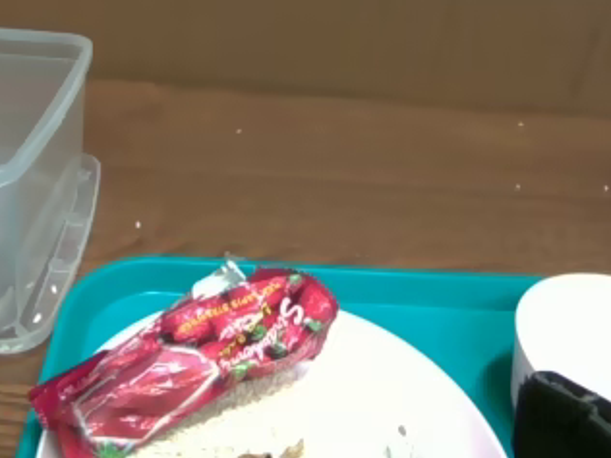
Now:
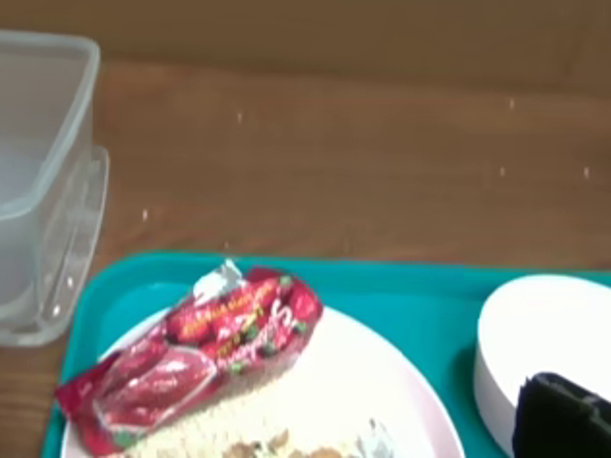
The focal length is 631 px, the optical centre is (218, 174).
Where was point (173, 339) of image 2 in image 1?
[168, 338]
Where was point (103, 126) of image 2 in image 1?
[94, 139]
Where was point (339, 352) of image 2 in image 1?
[358, 357]
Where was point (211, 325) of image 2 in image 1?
[212, 323]
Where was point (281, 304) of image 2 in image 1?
[291, 302]
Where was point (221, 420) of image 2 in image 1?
[223, 432]
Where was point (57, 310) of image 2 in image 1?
[37, 317]
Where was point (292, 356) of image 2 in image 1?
[304, 362]
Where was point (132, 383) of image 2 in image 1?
[120, 386]
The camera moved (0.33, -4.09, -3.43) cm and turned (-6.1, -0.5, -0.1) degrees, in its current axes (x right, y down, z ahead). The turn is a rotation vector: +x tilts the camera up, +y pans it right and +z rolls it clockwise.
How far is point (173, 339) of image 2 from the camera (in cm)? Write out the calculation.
Same point in image 1: (168, 338)
Lens distortion: small
With the camera's turn undone = (168, 338) rotated by (6.1, 0.5, 0.1) degrees = (174, 268)
Parallax in y = 268 − 339 = -71 px
Pixels from centre = 268 − 174 = 94 px
Depth = (focal length × move down − pixels from centre × move ahead) / parallax = (631 × (-4.09) − 94 × (-3.43)) / (-71) = (-2580.79 − (-322.42)) / (-71) = -2258.37 / (-71) = 31.8 cm
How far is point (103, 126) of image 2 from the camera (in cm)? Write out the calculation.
Same point in image 1: (94, 139)
Lens distortion: small
With the camera's turn undone = (94, 139) rotated by (6.1, 0.5, 0.1) degrees = (98, 71)
Parallax in y = 71 − 126 = -55 px
Pixels from centre = 71 − 174 = -103 px
Depth = (focal length × move down − pixels from centre × move ahead) / parallax = (631 × (-4.09) − (-103) × (-3.43)) / (-55) = (-2580.79 − 353.29) / (-55) = -2934.08 / (-55) = 53.3 cm
